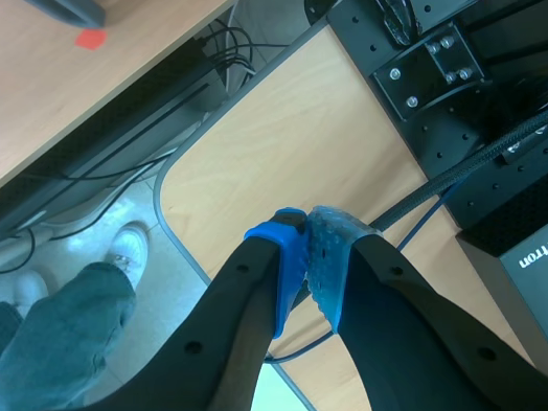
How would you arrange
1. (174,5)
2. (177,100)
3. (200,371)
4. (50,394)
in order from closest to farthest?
(200,371) → (174,5) → (177,100) → (50,394)

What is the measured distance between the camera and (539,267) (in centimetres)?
35.3

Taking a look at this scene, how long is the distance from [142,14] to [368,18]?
0.21 m

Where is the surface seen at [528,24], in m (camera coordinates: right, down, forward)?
(0.168, -0.120, 0.272)

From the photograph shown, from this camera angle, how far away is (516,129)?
355 mm

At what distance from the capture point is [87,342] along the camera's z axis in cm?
94.8

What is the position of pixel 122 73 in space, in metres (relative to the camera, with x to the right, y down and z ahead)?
(-0.145, -0.127, 0.394)

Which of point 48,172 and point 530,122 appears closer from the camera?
point 530,122

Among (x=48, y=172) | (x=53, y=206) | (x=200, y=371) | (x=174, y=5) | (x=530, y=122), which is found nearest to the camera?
(x=200, y=371)

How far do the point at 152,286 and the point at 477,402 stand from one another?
1216mm

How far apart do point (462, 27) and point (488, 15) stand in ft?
0.09

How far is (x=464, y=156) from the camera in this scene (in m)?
0.40

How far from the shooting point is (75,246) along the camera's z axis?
3.837 feet

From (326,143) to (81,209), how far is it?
0.96m

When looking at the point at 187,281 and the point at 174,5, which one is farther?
the point at 187,281

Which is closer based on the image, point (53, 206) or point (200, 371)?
point (200, 371)

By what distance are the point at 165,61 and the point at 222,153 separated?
0.21 meters

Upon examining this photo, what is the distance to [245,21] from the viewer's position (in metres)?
1.03

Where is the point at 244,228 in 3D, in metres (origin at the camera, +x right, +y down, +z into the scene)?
(-0.030, 0.023, 0.409)

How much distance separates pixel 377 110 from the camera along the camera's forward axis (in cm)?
39.9

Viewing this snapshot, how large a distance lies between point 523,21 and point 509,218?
0.602 feet

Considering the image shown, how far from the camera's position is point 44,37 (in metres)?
0.38

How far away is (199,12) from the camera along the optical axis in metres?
0.39
